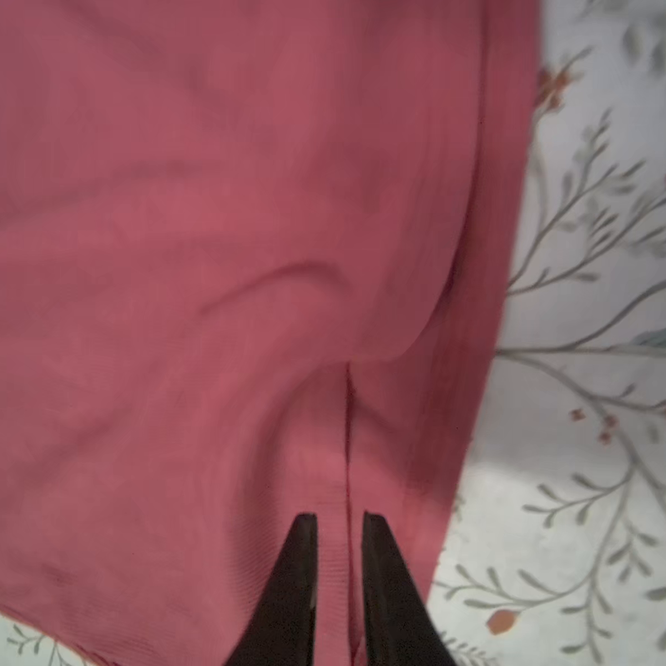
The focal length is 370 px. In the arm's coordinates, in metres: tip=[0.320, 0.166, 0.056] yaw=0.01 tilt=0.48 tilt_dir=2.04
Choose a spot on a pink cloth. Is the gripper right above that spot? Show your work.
Pink cloth: at (157, 283)
Going straight down, the gripper lands at: (364, 464)
Offset right in the image: about -0.083 m
Offset up in the image: about 0.064 m
Image right, in the arm's axes = (cos(yaw), sin(yaw)) = (cos(0.01), sin(0.01)) = (1.000, 0.010)
Image up, in the arm's axes = (-sin(yaw), cos(yaw)) = (-0.010, 1.000)
Move = offset right * image right + offset up * image up = -0.083 * (1.000, 0.010) + 0.064 * (-0.010, 1.000) = (-0.084, 0.063) m
New position = tip + move = (0.320, 0.166) + (-0.084, 0.063) = (0.236, 0.229) m
Length of the move = sqrt((-0.084)^2 + 0.063^2) = 0.105 m
Lined up (within 0.02 m)? 0.105 >= 0.02, so no
